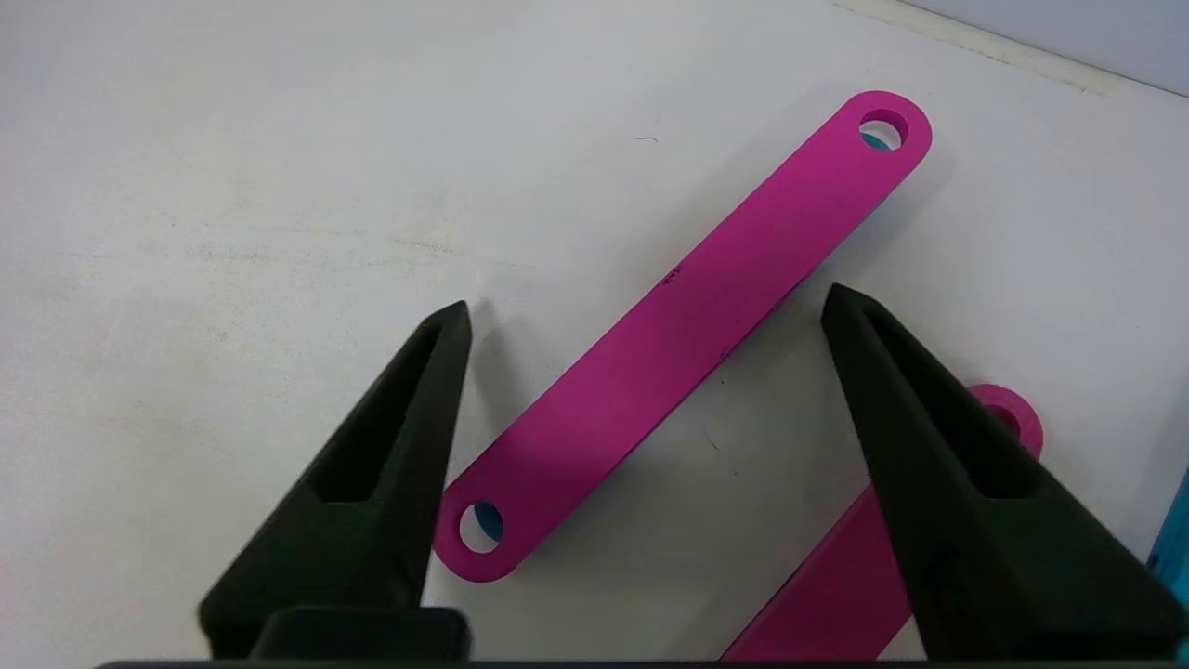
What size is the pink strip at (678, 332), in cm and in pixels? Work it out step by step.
Actual span ≈ 13.0 cm
Endpoints: (445, 563), (911, 103)
Span in the image = √((911 − 445)² + (563 − 103)²) = 655 px
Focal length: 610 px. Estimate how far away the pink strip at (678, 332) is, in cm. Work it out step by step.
Depth = focal length × actual span / span in the image = 610 × 13.0 / 655 = 12.1 cm
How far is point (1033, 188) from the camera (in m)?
0.127
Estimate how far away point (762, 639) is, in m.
0.105
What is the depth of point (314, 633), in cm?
6.0
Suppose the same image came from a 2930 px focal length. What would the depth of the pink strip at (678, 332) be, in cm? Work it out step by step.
Depth = focal length × actual span / span in the image = 2930 × 13.0 / 655 = 58.2 cm
